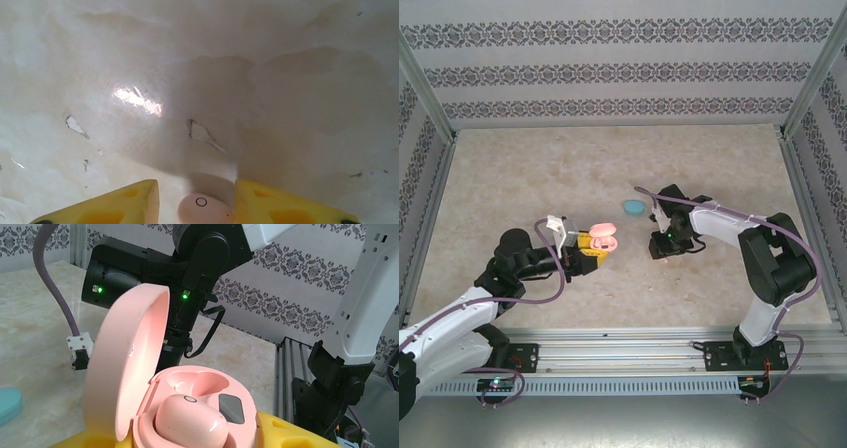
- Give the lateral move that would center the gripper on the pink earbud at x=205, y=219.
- Right: 0.3 cm.
